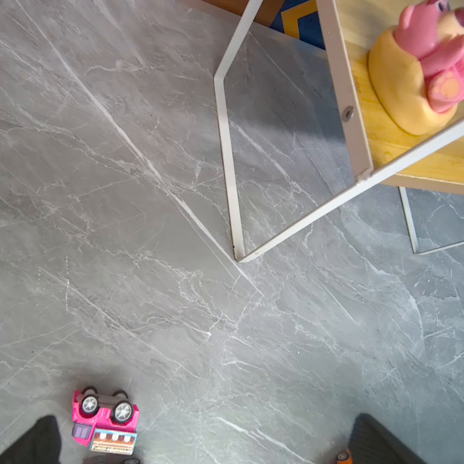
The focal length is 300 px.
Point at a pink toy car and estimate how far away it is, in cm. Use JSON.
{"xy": [104, 415], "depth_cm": 20.2}
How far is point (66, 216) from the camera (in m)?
0.248
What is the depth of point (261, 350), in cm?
29.0
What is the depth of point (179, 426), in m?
0.246
